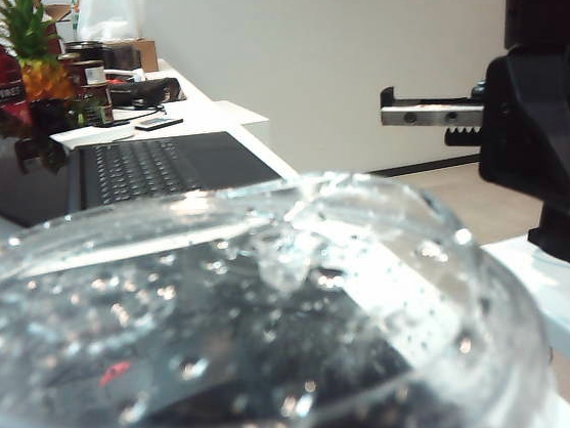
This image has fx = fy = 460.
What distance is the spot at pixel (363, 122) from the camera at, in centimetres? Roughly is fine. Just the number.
225

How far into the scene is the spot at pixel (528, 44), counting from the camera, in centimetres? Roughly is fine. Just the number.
22

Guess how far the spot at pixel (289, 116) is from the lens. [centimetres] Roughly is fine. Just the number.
207

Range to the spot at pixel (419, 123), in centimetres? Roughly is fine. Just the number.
25

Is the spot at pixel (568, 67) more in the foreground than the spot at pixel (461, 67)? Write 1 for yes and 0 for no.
1

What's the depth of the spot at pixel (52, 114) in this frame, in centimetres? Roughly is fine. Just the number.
68

